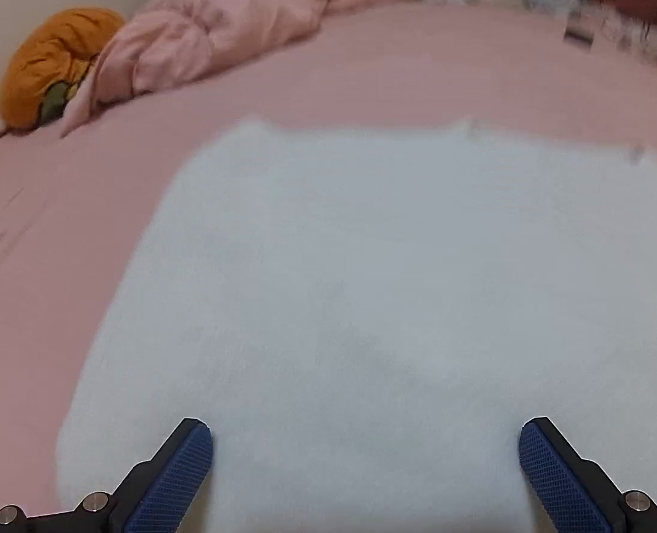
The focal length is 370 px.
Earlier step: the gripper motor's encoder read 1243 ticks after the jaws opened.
Can you tell how far pixel (270, 158) is from the camera?
21.4 cm
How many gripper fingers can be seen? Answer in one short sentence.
Two gripper fingers can be seen.
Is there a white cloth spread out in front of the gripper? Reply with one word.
Yes
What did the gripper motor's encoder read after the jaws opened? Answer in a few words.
1243 ticks
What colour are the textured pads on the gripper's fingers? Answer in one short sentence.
The textured pads are blue.
what depth is the spot located at (424, 317) at
14.2 cm
